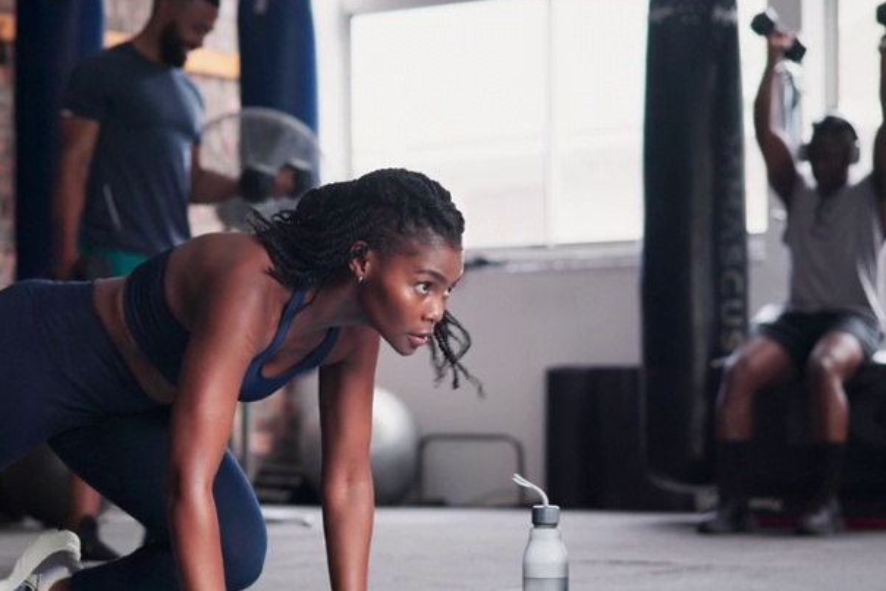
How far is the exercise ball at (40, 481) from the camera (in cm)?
699.2
